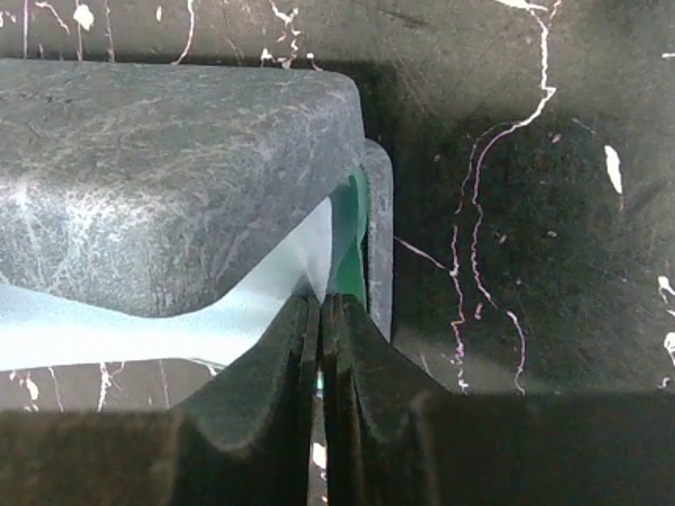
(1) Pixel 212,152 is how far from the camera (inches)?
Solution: Its depth is about 3.3 in.
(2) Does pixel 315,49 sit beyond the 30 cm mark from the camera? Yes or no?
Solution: No
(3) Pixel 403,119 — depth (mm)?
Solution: I'd estimate 142 mm.
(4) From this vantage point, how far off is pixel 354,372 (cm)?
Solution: The depth is 9.5 cm.
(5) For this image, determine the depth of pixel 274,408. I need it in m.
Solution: The depth is 0.081 m.
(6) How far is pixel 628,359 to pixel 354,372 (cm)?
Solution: About 7.9 cm apart.
